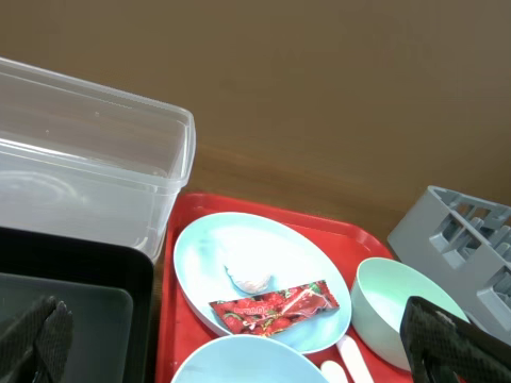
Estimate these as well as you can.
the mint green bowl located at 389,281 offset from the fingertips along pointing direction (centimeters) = 24
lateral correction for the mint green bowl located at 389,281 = right
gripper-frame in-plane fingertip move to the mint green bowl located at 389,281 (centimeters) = 17 to the right, then 19 down
